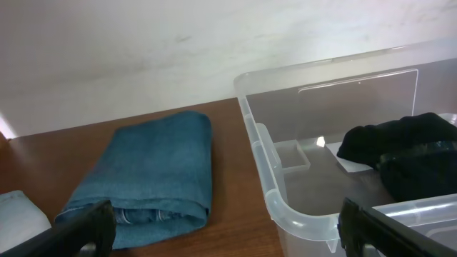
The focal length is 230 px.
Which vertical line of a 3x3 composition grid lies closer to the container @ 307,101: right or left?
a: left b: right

b: right

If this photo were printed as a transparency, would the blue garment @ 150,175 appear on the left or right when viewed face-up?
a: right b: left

b: left

